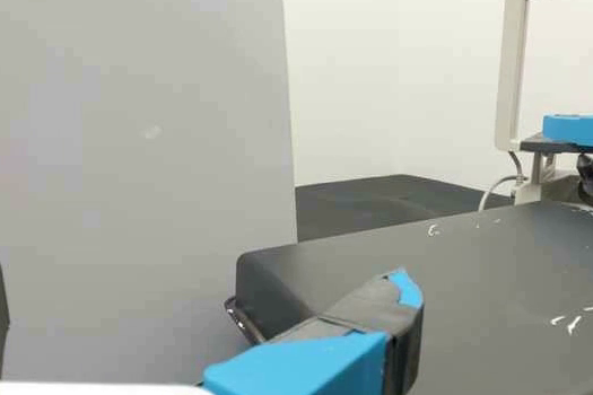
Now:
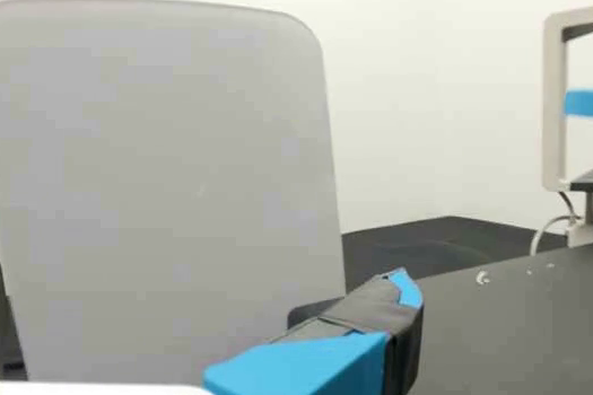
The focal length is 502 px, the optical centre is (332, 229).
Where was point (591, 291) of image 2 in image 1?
[535, 245]
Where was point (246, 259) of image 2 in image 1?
[197, 203]
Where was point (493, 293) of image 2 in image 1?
[444, 246]
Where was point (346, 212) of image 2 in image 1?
[300, 166]
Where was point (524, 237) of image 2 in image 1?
[473, 198]
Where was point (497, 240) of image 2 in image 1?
[447, 199]
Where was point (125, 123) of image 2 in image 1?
[64, 48]
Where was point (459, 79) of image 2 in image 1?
[418, 34]
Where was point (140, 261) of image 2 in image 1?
[82, 200]
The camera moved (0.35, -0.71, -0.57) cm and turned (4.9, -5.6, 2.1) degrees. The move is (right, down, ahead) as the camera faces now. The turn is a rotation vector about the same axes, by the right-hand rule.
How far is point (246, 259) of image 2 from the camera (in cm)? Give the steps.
In image 1: (197, 203)
Lens distortion: small
Corrected for the turn = (197, 203) rotated by (-4.9, 5.6, -2.1) degrees = (248, 250)
Shift in y = 250 − 259 = -9 px, too small to triangulate
Depth ≈ 42.4 cm
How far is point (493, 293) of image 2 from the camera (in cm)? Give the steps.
In image 1: (444, 246)
Lens distortion: small
Corrected for the turn = (444, 246) rotated by (-4.9, 5.6, -2.1) degrees = (499, 285)
Shift in y = 285 − 293 = -8 px, too small to triangulate
Depth ≈ 40.1 cm
